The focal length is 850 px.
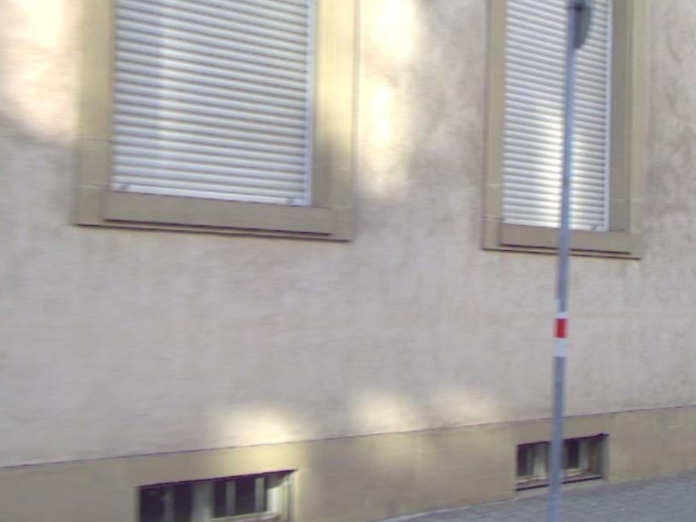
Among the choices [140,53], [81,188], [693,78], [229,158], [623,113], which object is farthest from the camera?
[693,78]

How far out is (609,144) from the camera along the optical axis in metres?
6.84

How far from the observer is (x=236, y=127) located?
4998 mm

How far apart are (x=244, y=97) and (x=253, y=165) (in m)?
0.39

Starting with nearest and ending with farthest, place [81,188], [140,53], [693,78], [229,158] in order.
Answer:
[81,188] → [140,53] → [229,158] → [693,78]

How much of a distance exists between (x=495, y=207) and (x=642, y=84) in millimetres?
1902

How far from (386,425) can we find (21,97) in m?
2.85

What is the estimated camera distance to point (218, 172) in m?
4.99

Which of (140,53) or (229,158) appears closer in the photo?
(140,53)

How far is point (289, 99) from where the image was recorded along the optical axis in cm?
518

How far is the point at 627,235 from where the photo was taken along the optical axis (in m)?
6.71

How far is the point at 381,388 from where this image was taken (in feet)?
17.6

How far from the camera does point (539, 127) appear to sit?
256 inches

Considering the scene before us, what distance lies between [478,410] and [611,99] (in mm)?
2672

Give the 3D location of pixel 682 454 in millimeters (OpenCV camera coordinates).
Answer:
(2759, 1542, 7175)

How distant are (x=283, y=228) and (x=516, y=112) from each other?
2271 millimetres

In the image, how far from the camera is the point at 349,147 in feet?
17.1

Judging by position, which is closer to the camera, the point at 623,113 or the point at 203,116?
the point at 203,116

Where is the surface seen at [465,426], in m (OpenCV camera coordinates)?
(0.78, 1.07, 5.74)

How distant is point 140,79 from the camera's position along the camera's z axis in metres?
4.63

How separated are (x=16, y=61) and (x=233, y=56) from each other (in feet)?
4.31

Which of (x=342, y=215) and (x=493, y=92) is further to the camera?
(x=493, y=92)

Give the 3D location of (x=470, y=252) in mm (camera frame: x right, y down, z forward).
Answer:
(825, -57, 5836)
